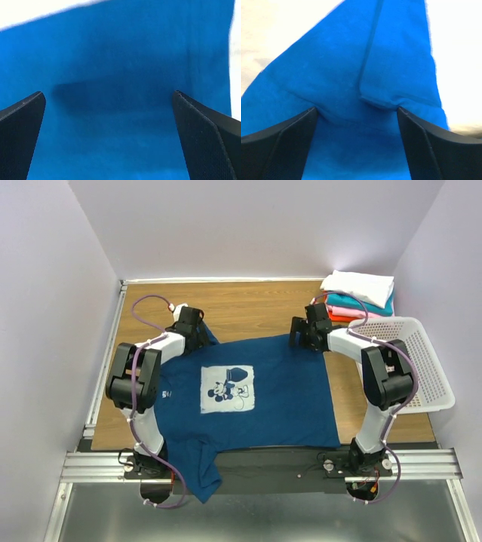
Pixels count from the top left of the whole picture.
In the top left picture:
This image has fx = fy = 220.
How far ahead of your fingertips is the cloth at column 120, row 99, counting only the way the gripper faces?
0.006 metres
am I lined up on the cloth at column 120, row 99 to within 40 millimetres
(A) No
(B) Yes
B
